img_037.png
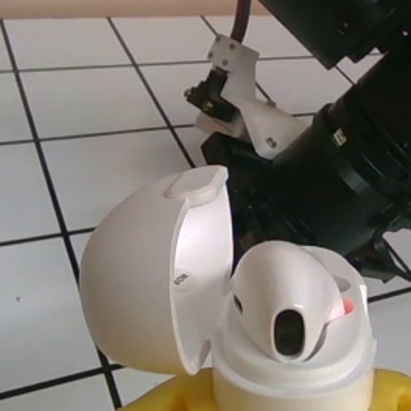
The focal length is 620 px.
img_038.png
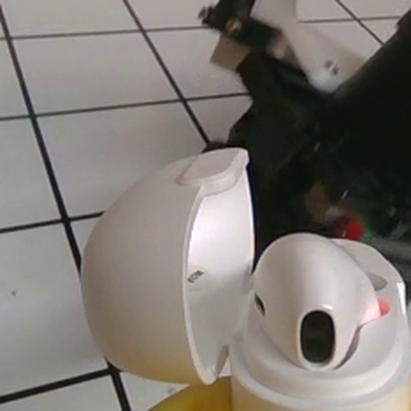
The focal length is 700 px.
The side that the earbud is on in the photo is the right.
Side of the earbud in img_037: right.
